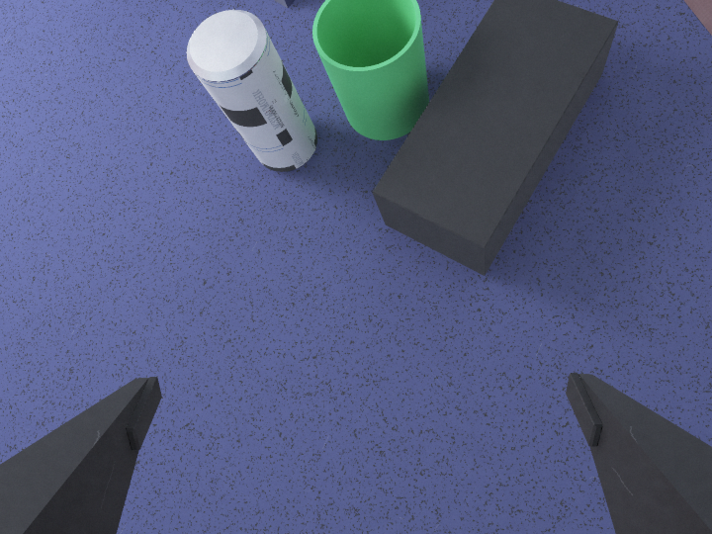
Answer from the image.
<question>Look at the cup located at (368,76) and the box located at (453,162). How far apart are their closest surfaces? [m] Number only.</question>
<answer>0.019</answer>
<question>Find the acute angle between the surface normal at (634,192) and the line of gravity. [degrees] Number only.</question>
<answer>0</answer>
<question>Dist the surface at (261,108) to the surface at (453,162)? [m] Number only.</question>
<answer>0.133</answer>
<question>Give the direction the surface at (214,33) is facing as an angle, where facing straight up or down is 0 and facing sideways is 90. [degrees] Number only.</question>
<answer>0</answer>
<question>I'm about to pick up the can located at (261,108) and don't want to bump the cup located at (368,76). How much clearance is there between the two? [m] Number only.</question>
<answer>0.025</answer>
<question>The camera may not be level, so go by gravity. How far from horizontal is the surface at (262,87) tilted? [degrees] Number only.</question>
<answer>90</answer>
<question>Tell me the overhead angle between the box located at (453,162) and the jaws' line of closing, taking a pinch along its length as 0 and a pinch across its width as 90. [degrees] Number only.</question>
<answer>57</answer>
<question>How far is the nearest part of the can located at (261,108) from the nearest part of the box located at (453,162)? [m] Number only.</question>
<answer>0.083</answer>
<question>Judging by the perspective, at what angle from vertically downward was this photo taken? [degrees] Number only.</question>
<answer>21</answer>
